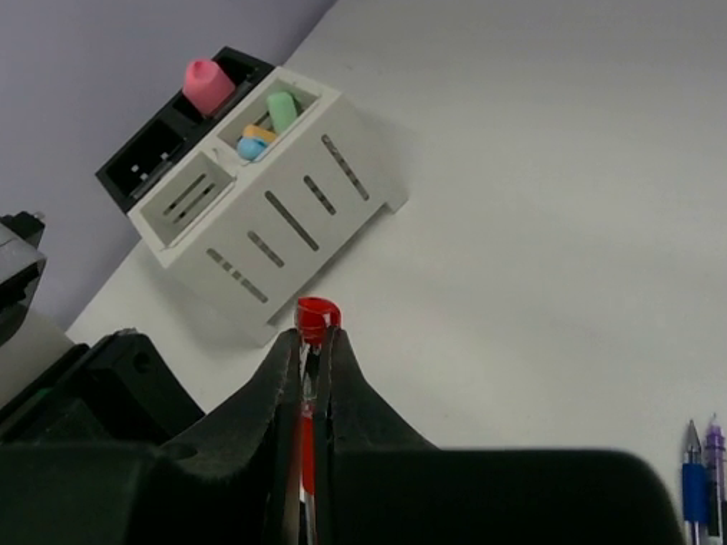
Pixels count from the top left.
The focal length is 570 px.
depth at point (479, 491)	3.2 centimetres
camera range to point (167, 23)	66.2 centimetres
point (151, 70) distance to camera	66.4 centimetres
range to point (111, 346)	19.6 centimetres
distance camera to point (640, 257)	38.9 centimetres
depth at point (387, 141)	57.9 centimetres
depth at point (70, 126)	62.1 centimetres
